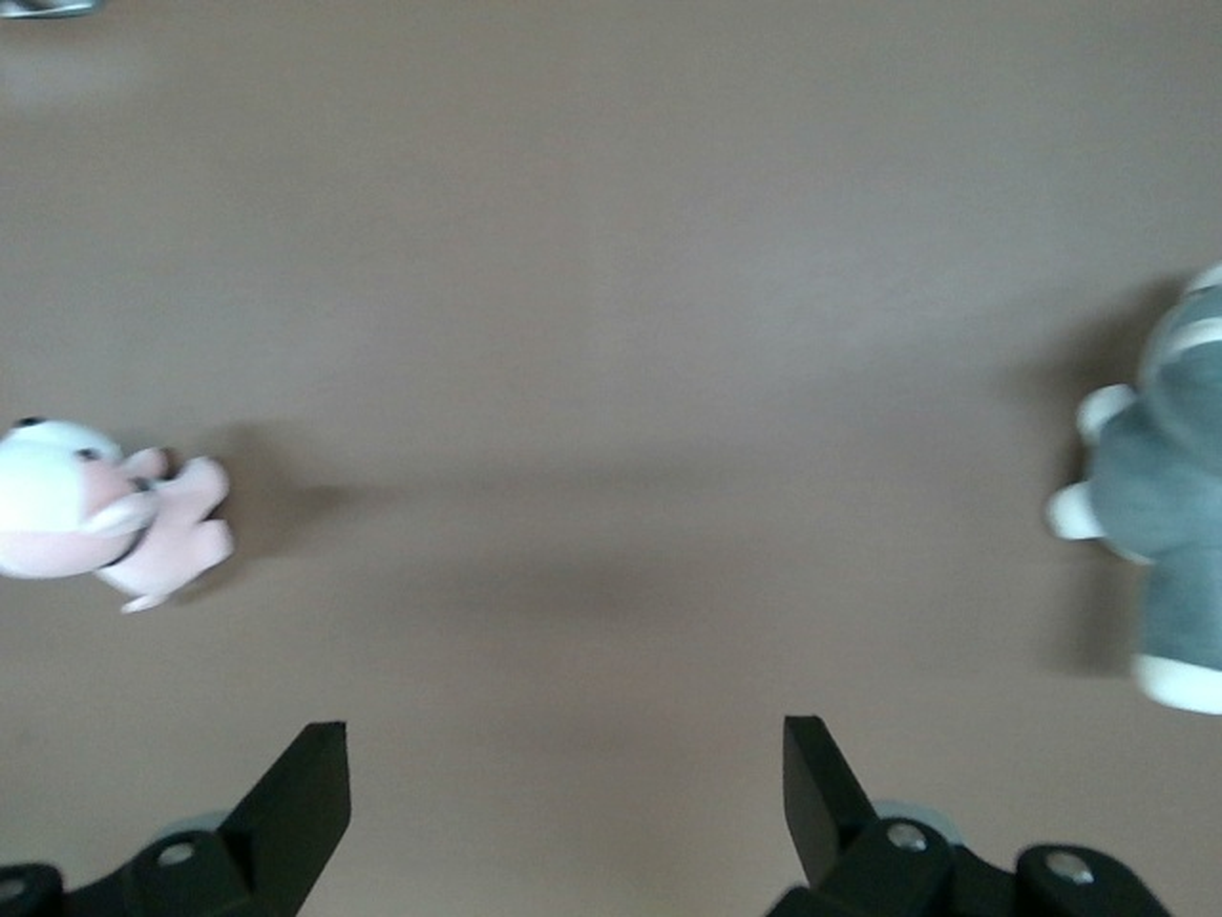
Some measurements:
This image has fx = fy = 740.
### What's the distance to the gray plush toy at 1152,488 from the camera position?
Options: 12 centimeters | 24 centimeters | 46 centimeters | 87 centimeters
46 centimeters

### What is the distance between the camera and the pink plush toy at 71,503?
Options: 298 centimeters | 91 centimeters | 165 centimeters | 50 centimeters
50 centimeters

